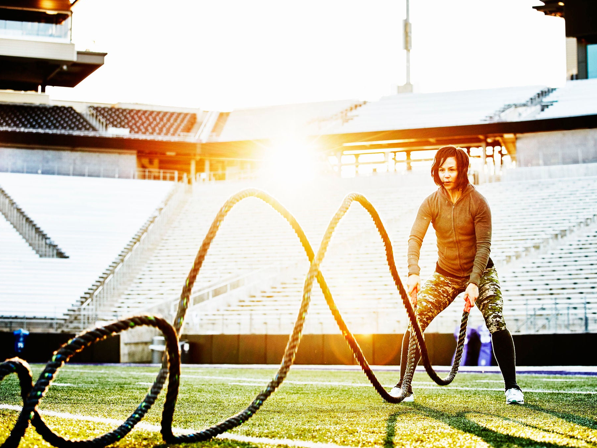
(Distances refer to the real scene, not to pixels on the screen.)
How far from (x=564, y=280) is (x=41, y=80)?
31.7 m

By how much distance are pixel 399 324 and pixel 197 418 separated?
12.8 metres

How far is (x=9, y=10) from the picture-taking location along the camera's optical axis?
123ft

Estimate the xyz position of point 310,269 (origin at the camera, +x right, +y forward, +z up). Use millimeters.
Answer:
(62, 3681, -230)

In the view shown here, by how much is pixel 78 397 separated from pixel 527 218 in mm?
19514

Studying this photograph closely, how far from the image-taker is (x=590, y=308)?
15.9m

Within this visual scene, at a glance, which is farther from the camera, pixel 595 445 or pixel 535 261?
pixel 535 261

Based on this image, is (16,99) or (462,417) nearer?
(462,417)

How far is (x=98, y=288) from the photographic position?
71.3ft

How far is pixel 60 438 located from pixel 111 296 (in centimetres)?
1920

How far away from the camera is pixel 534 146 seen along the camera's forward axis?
105ft

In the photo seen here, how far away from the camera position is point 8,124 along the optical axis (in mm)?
34733

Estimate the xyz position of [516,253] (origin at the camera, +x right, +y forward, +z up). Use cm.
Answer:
(615, 2035, -83)

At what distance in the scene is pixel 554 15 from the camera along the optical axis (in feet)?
128

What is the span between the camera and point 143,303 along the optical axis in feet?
67.4

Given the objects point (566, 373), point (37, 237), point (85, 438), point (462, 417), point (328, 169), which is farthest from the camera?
point (328, 169)

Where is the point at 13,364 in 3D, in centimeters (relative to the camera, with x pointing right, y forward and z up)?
(-105, 268, -52)

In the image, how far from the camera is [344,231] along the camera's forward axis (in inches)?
954

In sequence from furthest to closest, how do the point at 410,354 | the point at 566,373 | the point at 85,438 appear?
1. the point at 566,373
2. the point at 410,354
3. the point at 85,438

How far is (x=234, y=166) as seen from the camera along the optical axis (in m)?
39.0

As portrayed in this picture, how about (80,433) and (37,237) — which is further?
(37,237)

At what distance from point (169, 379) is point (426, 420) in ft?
5.35

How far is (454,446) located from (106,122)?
122 feet
